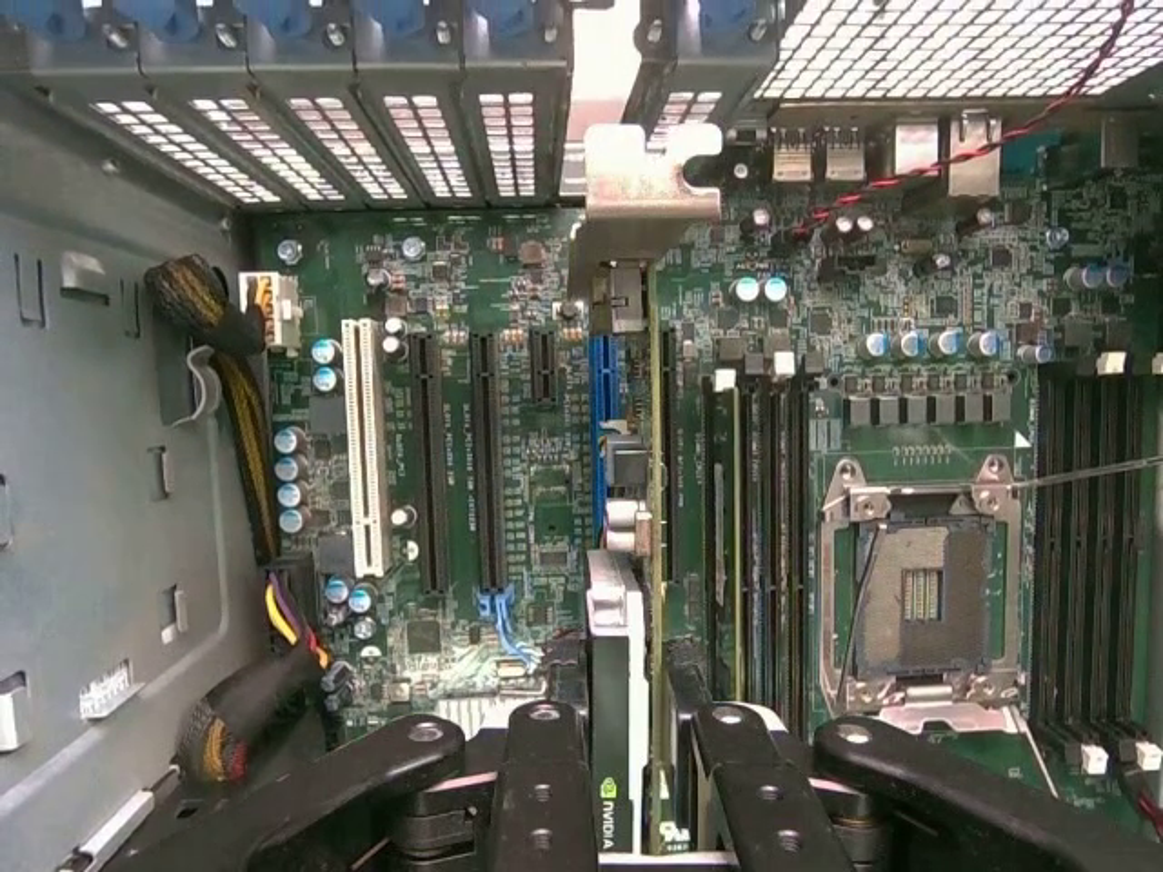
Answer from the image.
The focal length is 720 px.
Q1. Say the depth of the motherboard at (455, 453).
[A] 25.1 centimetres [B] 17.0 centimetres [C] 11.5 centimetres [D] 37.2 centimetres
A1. [A] 25.1 centimetres

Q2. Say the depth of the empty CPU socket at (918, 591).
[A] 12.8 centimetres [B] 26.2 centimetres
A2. [B] 26.2 centimetres

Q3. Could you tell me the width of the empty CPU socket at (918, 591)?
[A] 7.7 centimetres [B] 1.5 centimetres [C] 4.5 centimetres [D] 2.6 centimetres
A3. [A] 7.7 centimetres

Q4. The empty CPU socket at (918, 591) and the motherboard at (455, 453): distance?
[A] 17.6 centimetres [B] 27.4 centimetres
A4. [A] 17.6 centimetres

